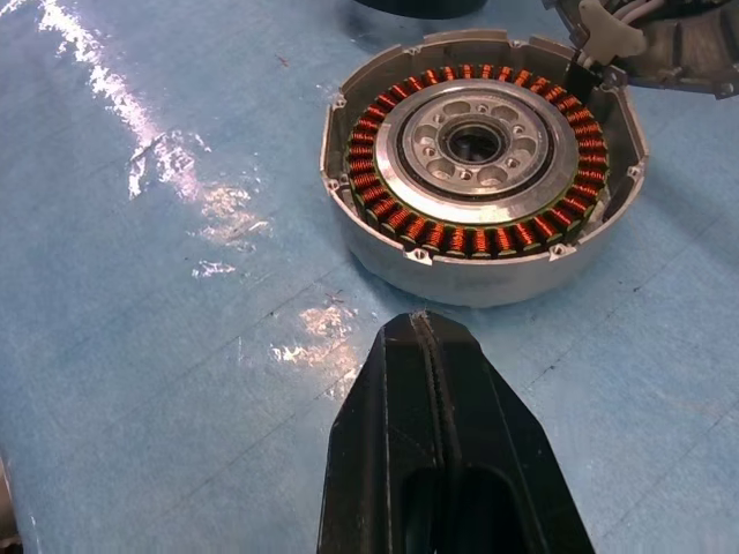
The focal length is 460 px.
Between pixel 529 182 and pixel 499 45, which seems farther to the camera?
pixel 499 45

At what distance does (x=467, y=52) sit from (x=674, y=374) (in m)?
0.126

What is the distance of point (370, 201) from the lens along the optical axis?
0.140 meters

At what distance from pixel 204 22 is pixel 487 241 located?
0.669 feet

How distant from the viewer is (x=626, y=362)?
135 mm

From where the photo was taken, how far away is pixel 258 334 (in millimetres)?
152

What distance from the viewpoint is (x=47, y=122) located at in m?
0.213

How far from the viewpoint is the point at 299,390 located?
14.2 centimetres

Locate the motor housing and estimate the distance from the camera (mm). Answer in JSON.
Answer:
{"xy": [485, 162], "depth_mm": 141}

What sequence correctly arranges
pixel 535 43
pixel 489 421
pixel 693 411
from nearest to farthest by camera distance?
pixel 489 421, pixel 693 411, pixel 535 43

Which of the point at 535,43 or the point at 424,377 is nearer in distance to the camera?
the point at 424,377

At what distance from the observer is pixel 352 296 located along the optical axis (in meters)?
0.156

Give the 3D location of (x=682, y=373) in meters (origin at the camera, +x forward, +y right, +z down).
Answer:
(0.132, 0.092, 0.028)

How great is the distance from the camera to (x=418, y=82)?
0.162 metres

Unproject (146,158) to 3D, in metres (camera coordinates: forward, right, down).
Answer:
(0.195, -0.095, -0.052)

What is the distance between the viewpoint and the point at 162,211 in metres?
0.180

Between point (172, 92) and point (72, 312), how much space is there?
0.113m

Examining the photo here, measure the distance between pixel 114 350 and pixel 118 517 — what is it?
0.053 metres
